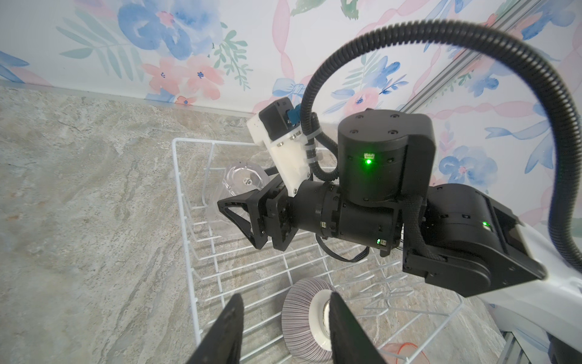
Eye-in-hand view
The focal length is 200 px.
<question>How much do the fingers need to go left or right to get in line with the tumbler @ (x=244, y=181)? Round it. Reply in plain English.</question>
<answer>The side-to-side move that centers the gripper on the tumbler @ (x=244, y=181) is 5 cm to the left.</answer>
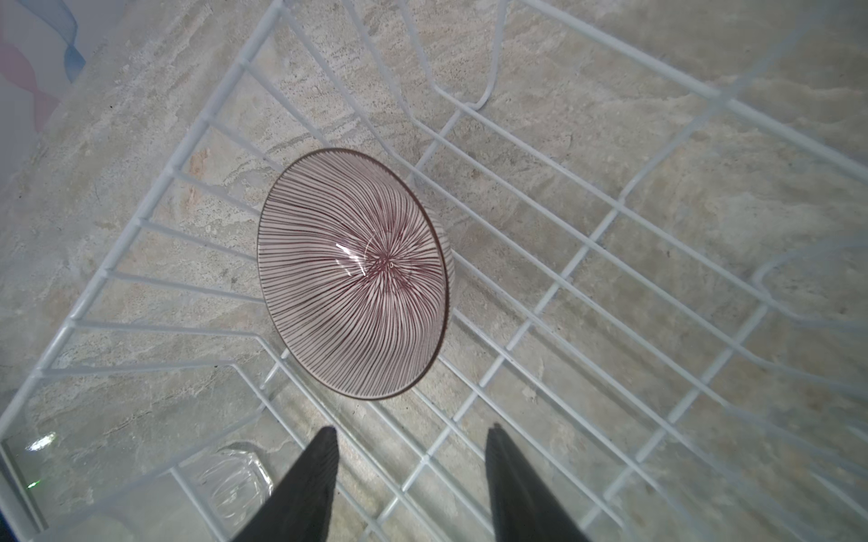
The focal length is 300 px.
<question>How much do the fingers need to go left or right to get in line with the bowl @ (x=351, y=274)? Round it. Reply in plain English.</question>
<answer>The side-to-side move that centers the gripper on the bowl @ (x=351, y=274) is 3 cm to the left.</answer>
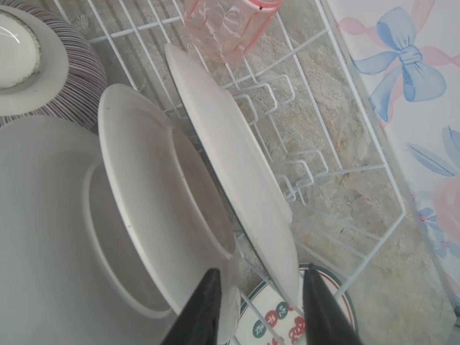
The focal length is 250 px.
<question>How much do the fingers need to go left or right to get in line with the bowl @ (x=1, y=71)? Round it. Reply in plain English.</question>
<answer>The side-to-side move that centers the gripper on the bowl @ (x=1, y=71) is 16 cm to the left.</answer>
